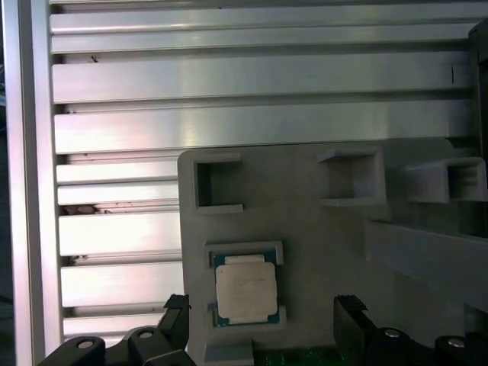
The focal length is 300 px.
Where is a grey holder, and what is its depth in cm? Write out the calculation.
Pixel: (444, 181)
Endpoints: (445, 159), (448, 202)
Span in pixels = √((448 − 445)² + (202 − 159)²) = 43 px
True span ≈ 2.8 cm
Depth = focal length × true span / span in pixels = 300 × 2.8 / 43 = 19.5 cm
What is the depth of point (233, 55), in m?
0.240
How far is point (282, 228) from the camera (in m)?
0.232
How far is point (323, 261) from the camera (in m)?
0.232
